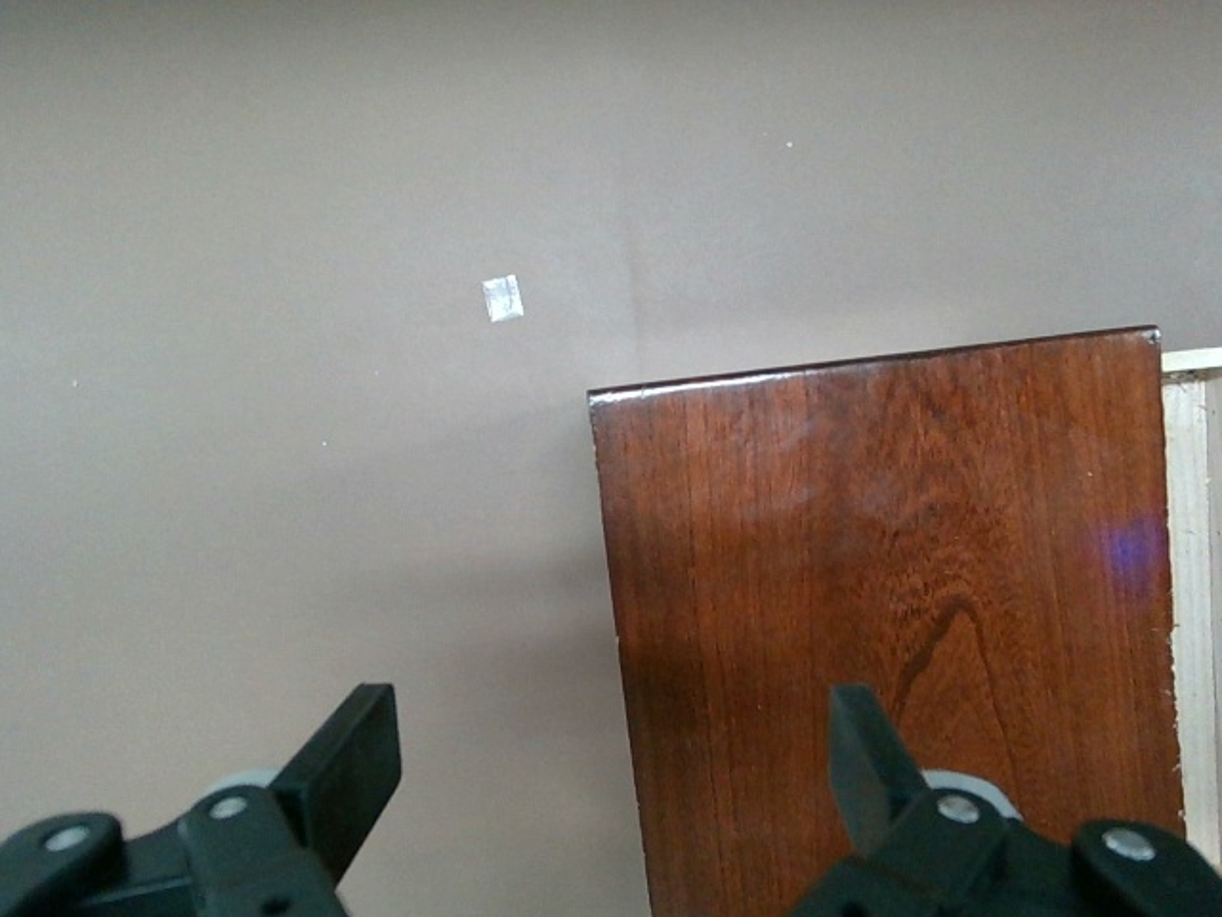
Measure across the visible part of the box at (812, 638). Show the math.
Actual size: about 25.5 cm
Edge pixels: (620, 661), (1170, 596)
Size in the image = sqrt((1170 - 620)^2 + (661 - 596)^2) = 554 px
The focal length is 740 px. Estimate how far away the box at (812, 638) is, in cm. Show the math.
Distance = focal length * actual size / size in the image = 740 * 25.5 / 554 = 34.1 cm
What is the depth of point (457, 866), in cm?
57.0
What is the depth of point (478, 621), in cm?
55.5
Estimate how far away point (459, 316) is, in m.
0.538
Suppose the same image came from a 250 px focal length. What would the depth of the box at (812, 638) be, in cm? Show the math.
Distance = focal length * actual size / size in the image = 250 * 25.5 / 554 = 11.5 cm
